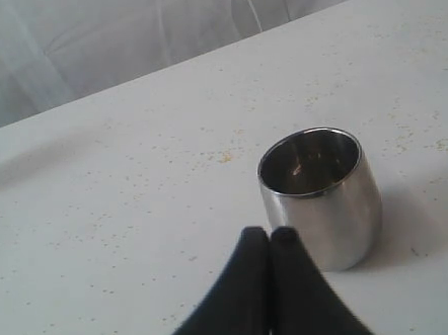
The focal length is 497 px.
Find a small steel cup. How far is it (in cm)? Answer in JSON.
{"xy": [321, 197], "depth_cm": 28.7}
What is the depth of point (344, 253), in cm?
31.1
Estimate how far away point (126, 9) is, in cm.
76.0
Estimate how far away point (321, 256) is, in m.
0.313
